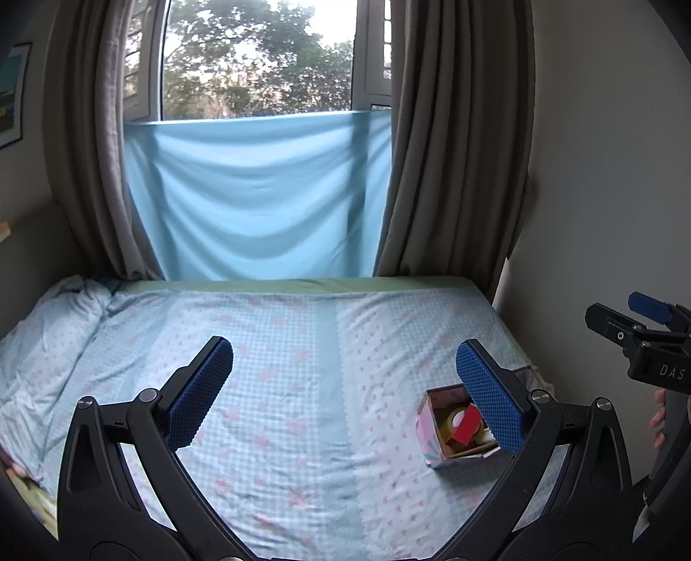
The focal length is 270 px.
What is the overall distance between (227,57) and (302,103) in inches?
15.96

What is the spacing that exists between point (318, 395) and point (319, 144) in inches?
34.85

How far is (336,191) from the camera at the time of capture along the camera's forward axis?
108.1 cm

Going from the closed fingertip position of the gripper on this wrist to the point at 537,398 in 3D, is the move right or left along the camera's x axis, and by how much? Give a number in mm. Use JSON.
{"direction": "right", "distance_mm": 65}

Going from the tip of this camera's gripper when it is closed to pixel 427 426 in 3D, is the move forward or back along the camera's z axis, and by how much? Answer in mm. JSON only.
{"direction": "forward", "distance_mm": 355}

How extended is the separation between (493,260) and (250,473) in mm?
1140

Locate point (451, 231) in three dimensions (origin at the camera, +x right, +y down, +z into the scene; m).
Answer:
(0.426, -0.138, 1.010)

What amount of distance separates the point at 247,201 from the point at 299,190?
231mm

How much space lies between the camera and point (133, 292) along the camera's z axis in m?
0.86

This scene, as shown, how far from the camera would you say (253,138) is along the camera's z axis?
0.93 meters

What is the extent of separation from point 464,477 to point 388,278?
78.1cm

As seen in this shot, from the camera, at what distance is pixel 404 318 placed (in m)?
0.85

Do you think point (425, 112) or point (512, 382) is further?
point (425, 112)

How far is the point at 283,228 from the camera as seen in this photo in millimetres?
1135

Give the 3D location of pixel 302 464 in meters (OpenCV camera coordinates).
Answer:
(-0.091, 0.424, 0.450)

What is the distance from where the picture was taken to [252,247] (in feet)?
3.81

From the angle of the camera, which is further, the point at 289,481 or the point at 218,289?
the point at 218,289

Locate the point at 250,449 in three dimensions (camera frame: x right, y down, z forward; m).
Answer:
(-0.211, 0.408, 0.464)

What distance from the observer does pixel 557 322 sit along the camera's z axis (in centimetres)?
70.7

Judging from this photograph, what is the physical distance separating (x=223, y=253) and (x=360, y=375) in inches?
33.89

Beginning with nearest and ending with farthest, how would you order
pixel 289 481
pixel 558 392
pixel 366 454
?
pixel 289 481 < pixel 366 454 < pixel 558 392

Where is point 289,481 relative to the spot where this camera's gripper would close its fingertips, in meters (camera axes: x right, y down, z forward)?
(-0.116, 0.412, 0.279)

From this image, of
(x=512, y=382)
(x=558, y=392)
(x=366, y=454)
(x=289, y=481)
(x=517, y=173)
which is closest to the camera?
(x=512, y=382)

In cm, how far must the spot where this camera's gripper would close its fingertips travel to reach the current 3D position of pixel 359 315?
74.2

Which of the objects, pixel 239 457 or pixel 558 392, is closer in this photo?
pixel 239 457

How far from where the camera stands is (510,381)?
77 millimetres

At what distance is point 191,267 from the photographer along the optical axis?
46.33 inches
